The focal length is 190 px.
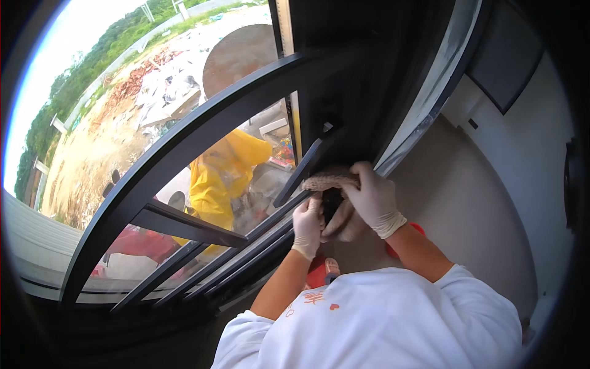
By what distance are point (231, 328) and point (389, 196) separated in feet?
1.208

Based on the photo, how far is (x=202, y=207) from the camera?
86.7cm

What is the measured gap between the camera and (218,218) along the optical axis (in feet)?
2.913

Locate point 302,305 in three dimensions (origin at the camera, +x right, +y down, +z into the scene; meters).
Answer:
(0.016, 0.171, 0.230)

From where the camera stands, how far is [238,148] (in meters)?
1.126

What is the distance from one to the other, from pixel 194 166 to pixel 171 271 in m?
0.921

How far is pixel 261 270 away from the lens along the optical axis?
2.122ft

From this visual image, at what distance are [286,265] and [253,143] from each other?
38.46 inches

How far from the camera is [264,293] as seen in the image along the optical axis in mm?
326

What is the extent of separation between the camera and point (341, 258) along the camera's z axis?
1831mm

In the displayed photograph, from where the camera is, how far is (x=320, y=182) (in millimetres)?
326

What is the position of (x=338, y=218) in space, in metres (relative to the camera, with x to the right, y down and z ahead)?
(0.119, 0.085, 0.467)

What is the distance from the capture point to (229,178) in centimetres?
105.6

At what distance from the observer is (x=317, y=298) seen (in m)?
0.239

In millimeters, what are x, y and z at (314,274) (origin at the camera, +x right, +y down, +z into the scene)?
(147, 580, 1124)
